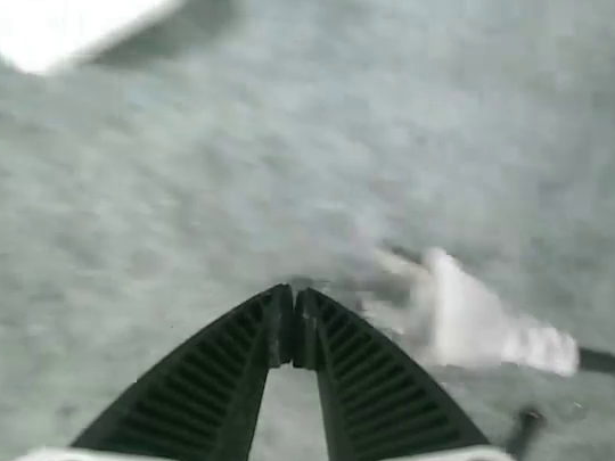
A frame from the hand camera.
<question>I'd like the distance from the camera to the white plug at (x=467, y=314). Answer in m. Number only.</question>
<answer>0.129</answer>
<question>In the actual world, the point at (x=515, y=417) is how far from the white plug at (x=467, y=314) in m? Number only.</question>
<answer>0.039</answer>
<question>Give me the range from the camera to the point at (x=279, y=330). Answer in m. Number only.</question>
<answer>0.115</answer>
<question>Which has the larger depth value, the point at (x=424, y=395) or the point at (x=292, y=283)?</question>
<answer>point at (x=292, y=283)</answer>
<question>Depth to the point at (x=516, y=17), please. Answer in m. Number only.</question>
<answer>0.099</answer>
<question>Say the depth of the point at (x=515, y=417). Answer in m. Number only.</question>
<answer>0.143</answer>
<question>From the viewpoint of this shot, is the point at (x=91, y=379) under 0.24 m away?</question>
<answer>yes</answer>
